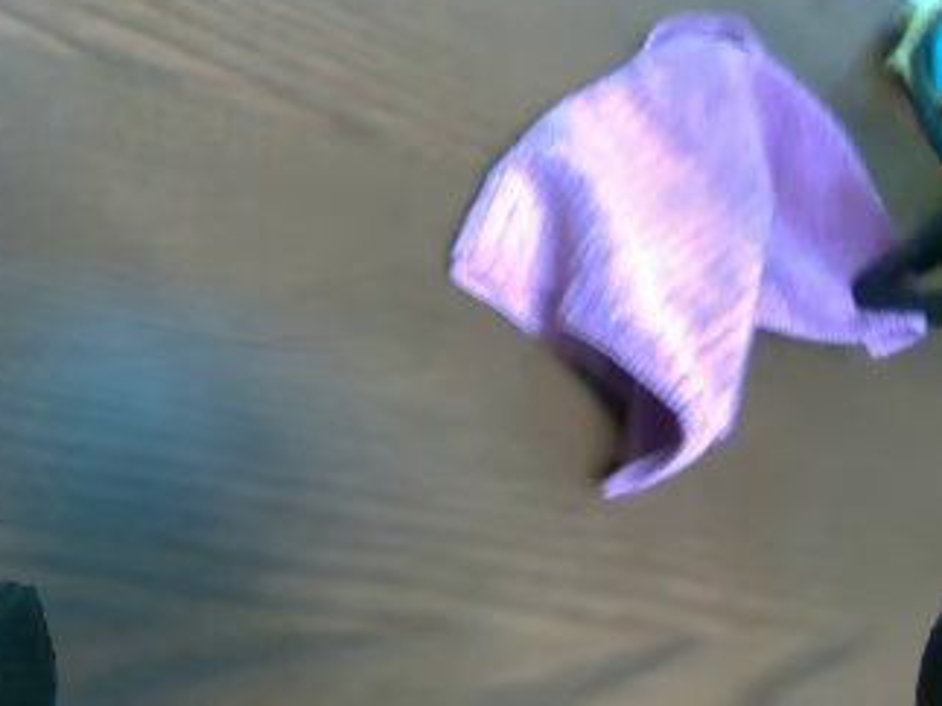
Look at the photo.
### Checking: how far is the cloth at (680, 226) from my camera right now?
a) 36 cm
b) 24 cm
c) 16 cm
d) 54 cm
a

### how much to nudge the hand left or right for the cloth at (680, 226)
a) left: 8 cm
b) right: 8 cm
b

